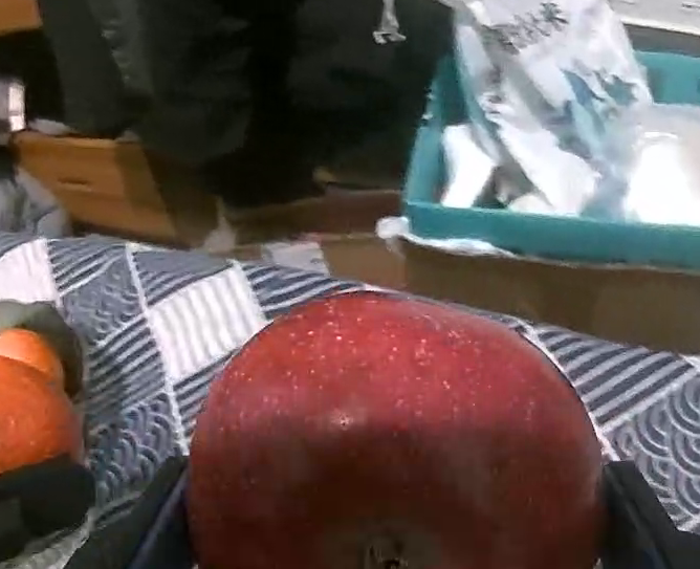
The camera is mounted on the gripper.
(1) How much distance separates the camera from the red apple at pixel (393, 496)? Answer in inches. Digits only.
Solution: 3.1
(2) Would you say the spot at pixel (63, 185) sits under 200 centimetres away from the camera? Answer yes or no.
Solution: yes
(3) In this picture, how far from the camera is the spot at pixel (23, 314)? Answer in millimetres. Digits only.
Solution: 448
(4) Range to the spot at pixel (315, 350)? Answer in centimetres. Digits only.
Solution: 9.4
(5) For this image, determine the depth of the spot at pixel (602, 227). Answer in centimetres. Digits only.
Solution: 48.6
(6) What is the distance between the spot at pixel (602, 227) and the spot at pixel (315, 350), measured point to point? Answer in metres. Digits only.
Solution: 0.446
